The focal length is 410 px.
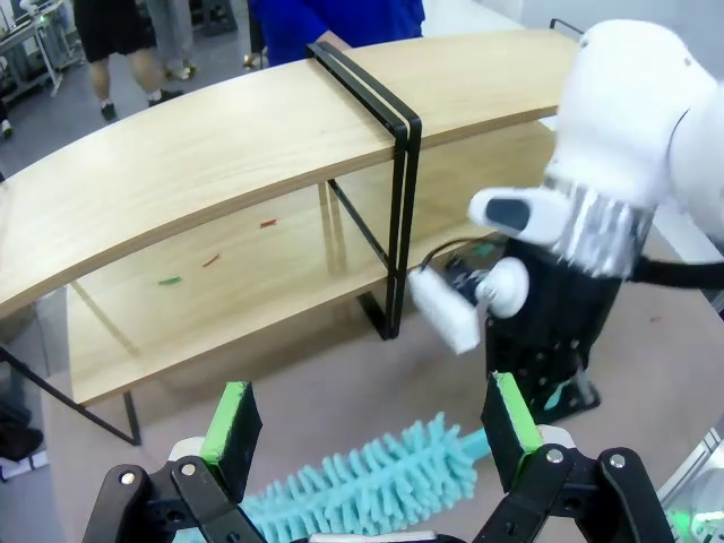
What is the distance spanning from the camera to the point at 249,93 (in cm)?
37.6

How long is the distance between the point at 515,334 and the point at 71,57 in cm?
454.0

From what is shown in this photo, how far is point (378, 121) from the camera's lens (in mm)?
339

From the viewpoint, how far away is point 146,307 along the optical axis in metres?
0.443

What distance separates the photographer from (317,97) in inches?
14.41

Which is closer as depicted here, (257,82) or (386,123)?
(386,123)

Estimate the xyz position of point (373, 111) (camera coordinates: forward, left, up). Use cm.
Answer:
(33.3, -1.0, 14.2)

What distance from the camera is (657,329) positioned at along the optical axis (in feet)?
1.950

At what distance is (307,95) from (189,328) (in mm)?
277

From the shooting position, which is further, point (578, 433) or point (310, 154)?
point (578, 433)

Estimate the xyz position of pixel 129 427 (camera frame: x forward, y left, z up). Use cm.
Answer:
(50.6, 34.0, -21.9)

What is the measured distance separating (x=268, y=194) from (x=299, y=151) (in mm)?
47

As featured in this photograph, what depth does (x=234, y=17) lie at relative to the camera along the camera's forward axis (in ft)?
9.341

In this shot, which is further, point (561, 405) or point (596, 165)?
point (561, 405)

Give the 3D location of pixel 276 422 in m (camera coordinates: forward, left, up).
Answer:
(0.525, 0.116, -0.196)

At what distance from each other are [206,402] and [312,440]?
0.163 metres

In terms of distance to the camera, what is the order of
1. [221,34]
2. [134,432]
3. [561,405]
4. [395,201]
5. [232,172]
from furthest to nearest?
[221,34]
[134,432]
[395,201]
[232,172]
[561,405]

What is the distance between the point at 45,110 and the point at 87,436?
3371 mm

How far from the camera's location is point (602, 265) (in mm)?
236

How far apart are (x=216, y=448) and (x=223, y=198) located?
22.1 cm

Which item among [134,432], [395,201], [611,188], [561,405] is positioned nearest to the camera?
[611,188]

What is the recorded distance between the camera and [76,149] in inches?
13.41

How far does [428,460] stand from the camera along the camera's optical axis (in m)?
0.304
